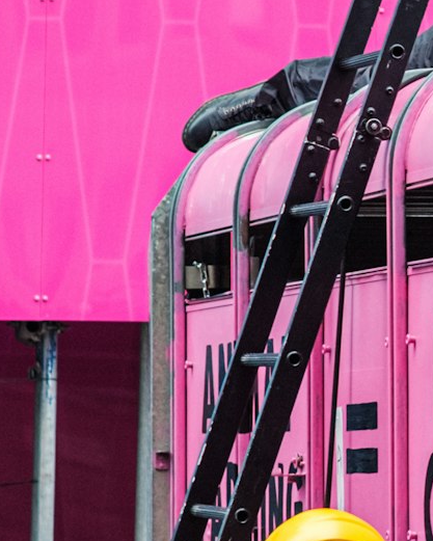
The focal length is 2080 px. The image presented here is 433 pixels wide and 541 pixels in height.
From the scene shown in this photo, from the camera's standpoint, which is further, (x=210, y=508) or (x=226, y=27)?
(x=226, y=27)

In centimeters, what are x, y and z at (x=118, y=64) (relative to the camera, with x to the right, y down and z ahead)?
(-45, -95, 966)

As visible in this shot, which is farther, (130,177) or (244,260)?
(130,177)

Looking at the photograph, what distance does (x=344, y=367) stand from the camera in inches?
230

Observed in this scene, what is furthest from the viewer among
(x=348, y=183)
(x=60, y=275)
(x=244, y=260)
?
(x=60, y=275)

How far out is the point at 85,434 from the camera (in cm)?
1100

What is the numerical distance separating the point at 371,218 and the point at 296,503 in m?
0.87

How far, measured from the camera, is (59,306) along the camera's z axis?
9.50 meters

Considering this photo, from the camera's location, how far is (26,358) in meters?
11.0

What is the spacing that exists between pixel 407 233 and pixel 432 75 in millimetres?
450

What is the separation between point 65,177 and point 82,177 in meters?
0.08

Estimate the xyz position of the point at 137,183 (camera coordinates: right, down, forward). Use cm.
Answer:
(-36, -40, 963)

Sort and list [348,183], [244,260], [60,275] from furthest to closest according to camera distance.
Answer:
[60,275] > [244,260] > [348,183]

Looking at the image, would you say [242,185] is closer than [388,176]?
No

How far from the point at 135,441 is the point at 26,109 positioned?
226 cm

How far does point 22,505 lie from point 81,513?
31 cm

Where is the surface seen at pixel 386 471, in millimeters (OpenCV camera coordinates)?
(450, 533, 5481)

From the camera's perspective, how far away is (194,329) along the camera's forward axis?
725 centimetres

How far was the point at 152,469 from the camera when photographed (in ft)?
25.4

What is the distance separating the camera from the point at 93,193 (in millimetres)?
9587

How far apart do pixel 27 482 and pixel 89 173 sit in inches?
85.4

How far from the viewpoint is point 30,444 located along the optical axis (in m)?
11.0

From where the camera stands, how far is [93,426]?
434 inches
